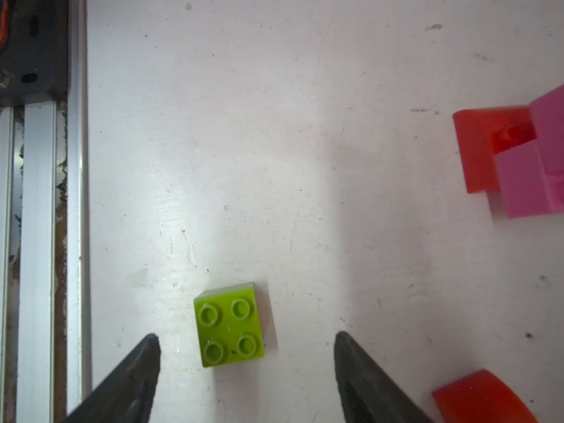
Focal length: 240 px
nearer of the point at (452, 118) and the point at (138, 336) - the point at (138, 336)
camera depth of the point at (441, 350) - 144 millimetres
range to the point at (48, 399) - 117 millimetres
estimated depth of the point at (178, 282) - 133 millimetres
